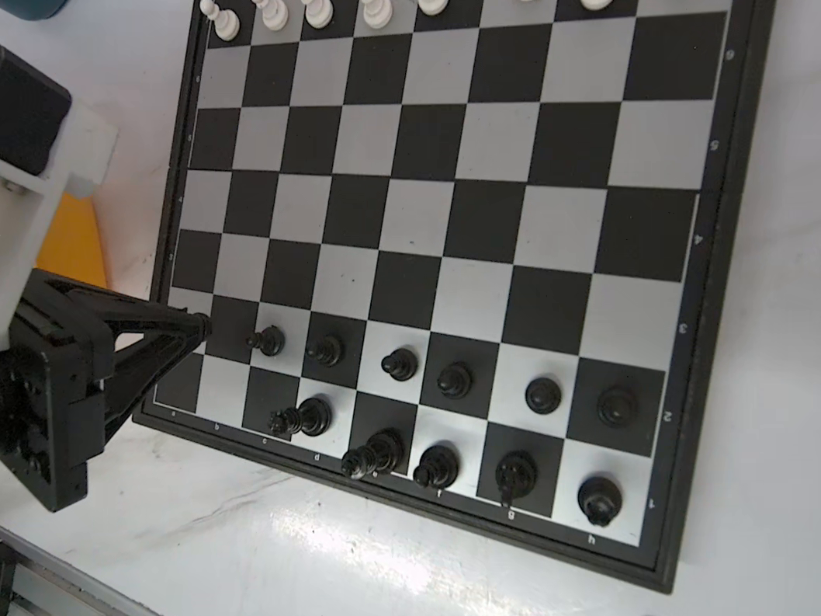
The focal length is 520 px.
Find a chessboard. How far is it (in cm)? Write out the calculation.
Pixel: (450, 204)
Opposite edges: (173, 155), (729, 251)
Span in pixels = √((729 - 173)² + (251 - 155)²) = 564 px
Real span ≈ 31.4 cm
Depth = focal length · real span / span in pixels = 520 · 31.4 / 564 = 29.0 cm
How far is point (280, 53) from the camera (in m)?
0.310
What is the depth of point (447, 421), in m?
0.260
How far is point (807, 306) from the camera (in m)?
0.221
